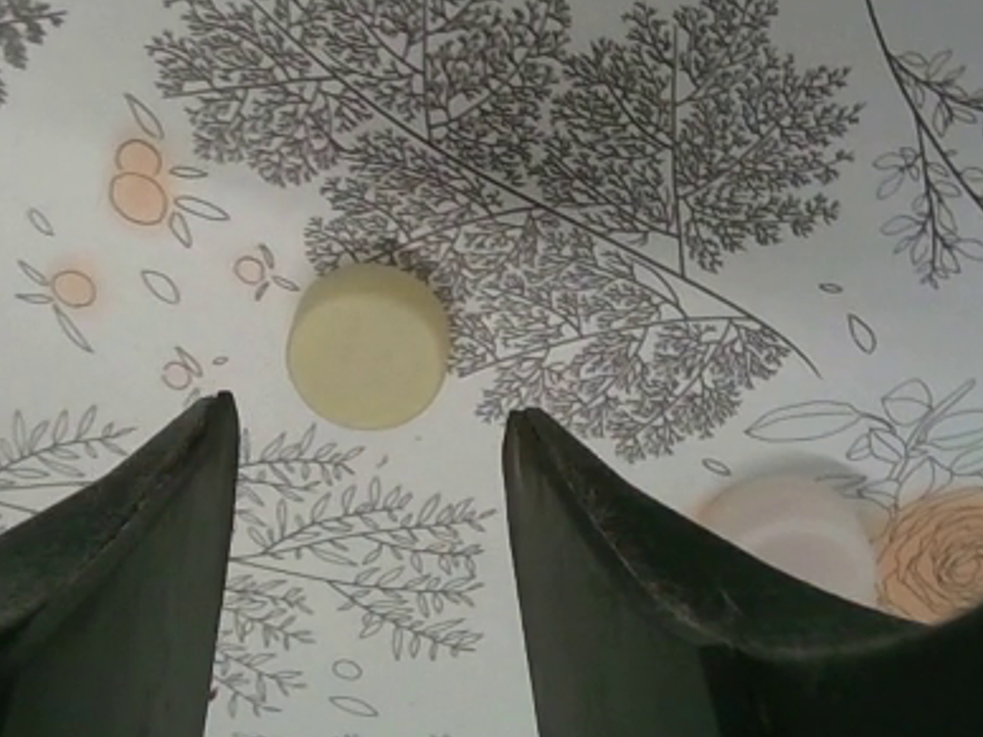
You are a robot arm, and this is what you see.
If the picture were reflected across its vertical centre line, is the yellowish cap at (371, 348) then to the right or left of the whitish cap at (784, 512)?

right

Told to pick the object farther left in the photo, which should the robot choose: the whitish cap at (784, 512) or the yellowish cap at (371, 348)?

the yellowish cap

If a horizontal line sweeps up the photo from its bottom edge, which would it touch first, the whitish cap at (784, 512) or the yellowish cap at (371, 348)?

the whitish cap

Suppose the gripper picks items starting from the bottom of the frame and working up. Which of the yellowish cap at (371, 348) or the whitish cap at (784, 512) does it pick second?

the yellowish cap

